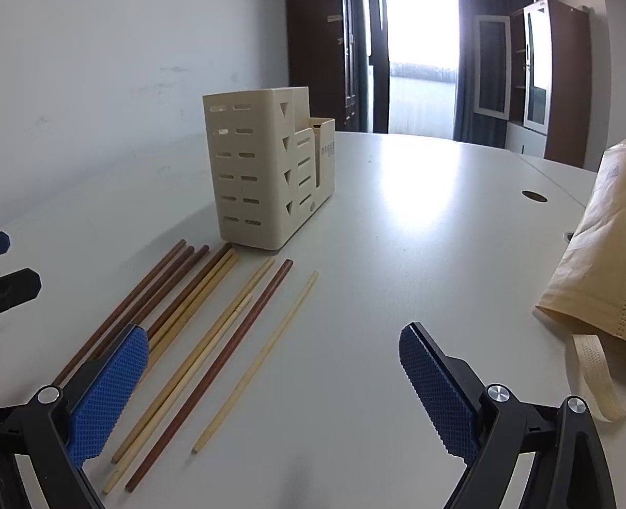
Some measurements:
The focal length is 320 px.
The range from the camera to the cream slotted utensil holder at pixel x=268, y=166 is 28.3 centimetres.
The camera sees the single pale chopstick at pixel x=260, y=358 at a depth of 20.6 centimetres.
Subtracting the depth of the spot at x=440, y=425 from that of the white table at pixel x=410, y=267 gives 22.6 centimetres.
The z-distance from the camera to the spot at x=280, y=184 is 29.8 centimetres.
Straight-line distance, the white table at pixel x=410, y=267 to the single pale chopstick at pixel x=260, y=358: 17.4 centimetres.
